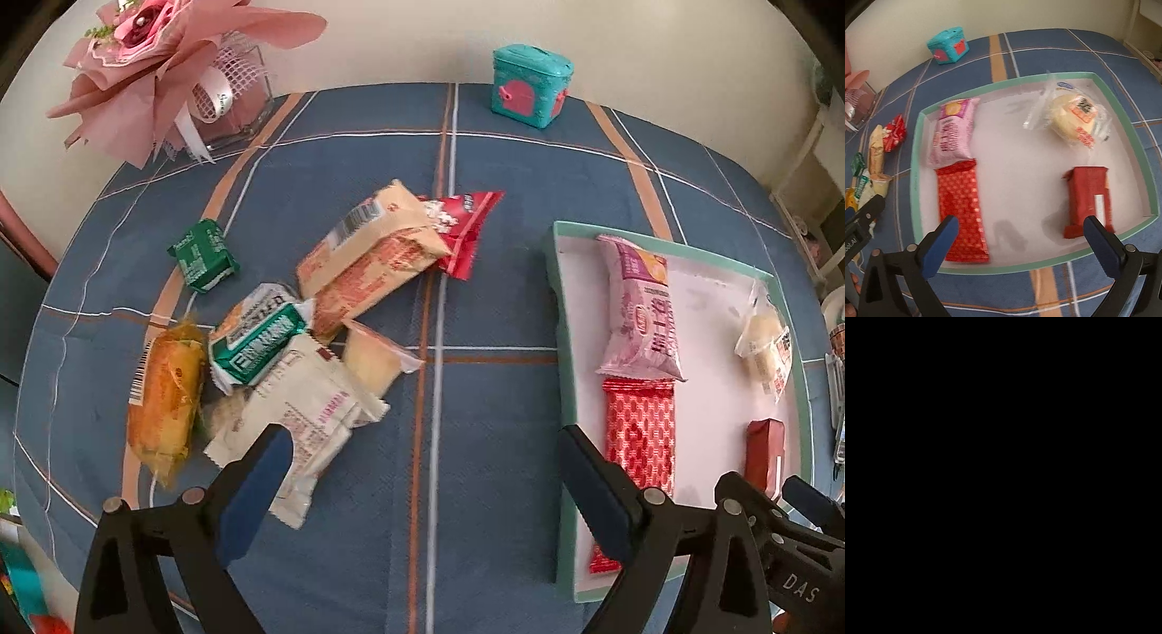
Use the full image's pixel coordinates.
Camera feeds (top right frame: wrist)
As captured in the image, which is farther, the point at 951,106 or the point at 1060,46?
the point at 1060,46

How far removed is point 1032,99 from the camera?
0.682 feet

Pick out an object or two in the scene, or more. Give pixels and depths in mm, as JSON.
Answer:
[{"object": "tray", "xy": [916, 171], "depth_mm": 177}]

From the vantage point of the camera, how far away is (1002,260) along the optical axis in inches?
5.42

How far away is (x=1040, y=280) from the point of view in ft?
0.39

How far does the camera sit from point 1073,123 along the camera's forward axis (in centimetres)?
14.0

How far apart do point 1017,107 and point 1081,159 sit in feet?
0.37

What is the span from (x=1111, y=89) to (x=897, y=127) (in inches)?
15.00

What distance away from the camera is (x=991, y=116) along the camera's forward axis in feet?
0.68

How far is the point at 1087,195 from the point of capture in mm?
123

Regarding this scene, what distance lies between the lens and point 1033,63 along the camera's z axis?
24.3 centimetres

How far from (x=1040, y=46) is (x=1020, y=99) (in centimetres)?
18.7

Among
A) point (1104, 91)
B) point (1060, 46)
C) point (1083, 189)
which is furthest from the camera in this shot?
point (1060, 46)

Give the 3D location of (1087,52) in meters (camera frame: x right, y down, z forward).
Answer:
(0.185, -0.259, 0.246)

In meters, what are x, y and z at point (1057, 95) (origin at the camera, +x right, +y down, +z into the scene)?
(0.058, -0.072, 0.149)

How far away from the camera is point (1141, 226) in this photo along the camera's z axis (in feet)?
0.31

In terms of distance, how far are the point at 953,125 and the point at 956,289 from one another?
206 millimetres

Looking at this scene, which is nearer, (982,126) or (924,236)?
(924,236)
